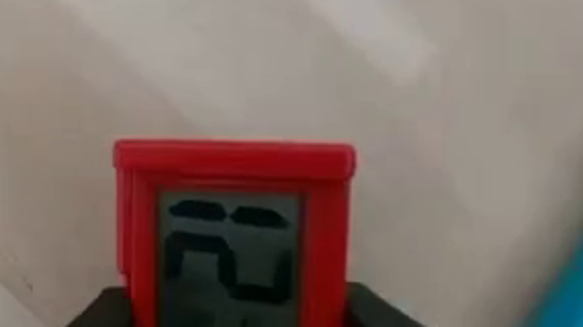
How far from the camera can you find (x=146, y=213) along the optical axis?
0.093 metres

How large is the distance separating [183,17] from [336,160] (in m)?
0.054

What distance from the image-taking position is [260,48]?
0.438ft

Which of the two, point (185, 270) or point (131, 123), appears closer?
point (185, 270)

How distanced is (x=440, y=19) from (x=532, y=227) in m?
0.047

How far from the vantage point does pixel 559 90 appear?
0.147 meters

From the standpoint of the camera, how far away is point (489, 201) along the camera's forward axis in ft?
0.472

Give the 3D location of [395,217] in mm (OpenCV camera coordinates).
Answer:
(20, 11, 139)

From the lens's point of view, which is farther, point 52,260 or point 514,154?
point 514,154

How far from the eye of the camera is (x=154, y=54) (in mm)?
129

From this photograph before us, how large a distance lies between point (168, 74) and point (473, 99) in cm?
6.2

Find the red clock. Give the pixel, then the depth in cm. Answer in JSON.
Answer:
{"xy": [234, 319], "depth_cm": 9.3}

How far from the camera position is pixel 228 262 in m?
0.093

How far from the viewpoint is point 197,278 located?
0.093 metres

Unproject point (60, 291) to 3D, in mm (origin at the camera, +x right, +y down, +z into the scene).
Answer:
(-46, 25, 124)

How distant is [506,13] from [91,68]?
0.084 meters

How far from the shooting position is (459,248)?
0.142 m

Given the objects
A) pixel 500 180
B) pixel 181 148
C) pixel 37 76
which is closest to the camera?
pixel 181 148
